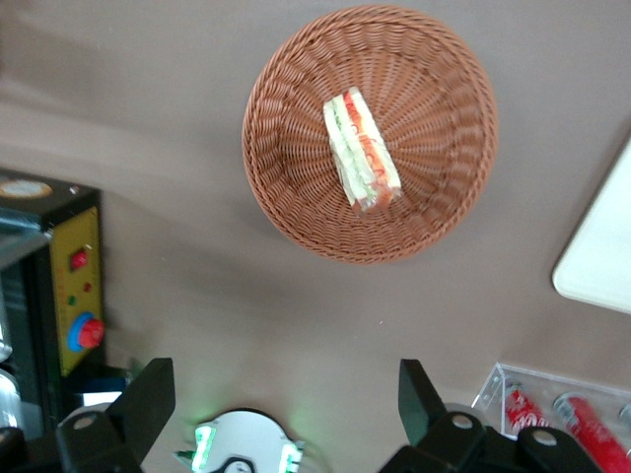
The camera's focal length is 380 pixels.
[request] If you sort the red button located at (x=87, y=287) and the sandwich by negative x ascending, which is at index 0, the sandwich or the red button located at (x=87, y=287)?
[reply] the sandwich
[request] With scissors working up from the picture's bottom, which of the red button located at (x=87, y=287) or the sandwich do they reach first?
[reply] the red button
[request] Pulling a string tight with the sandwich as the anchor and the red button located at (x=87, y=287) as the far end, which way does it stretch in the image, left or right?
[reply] left
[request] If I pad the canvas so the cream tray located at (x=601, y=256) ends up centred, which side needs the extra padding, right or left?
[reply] right
